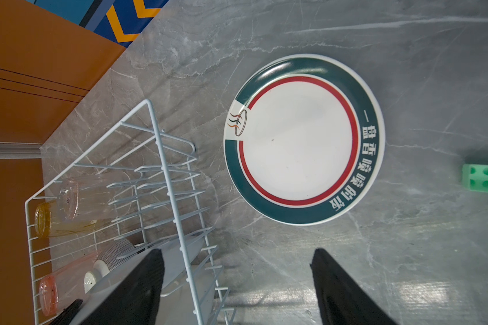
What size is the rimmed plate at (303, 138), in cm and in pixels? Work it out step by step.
True size: about 17.9 cm
Edges: (293, 55), (314, 224)
Apparent size = sqrt((314 - 293)^2 + (224 - 55)^2) = 170 px
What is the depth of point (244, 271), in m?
0.28
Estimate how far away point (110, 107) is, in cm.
47.2
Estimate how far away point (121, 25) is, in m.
0.42
